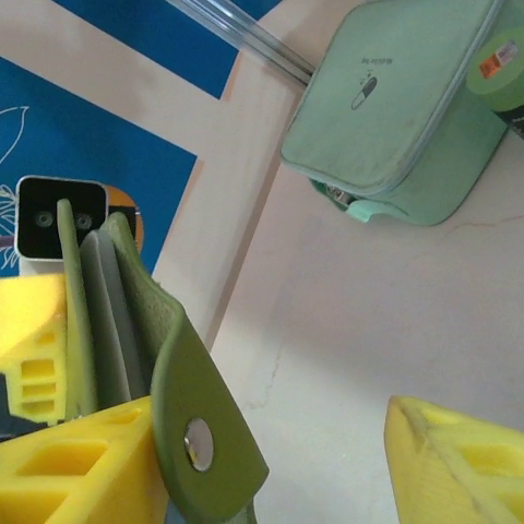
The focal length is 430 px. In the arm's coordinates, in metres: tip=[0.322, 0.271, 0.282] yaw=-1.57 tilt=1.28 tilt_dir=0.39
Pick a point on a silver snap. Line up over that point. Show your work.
Silver snap: pixel (198, 439)
Where the gripper would land: right of the image
Gap right in the image ~ -0.010 m
Gap up in the image ~ -0.006 m
Image right, in the arm's axes = (cos(yaw), sin(yaw)) = (cos(-1.57), sin(-1.57)) = (0.001, -1.000)
Image up, in the arm's axes = (-sin(yaw), cos(yaw)) = (1.000, 0.001)
Move = gap right * image right + gap up * image up = -0.010 * (0.001, -1.000) + (-0.006) * (1.000, 0.001) = (-0.006, 0.010) m
New position = tip + move = (0.322, 0.271) + (-0.006, 0.010) = (0.316, 0.281) m
Length of the move = sqrt((-0.006)**2 + 0.010**2) = 0.012 m
Lined up to begin with (within 0.02 m)? 0.012 < 0.02, so yes
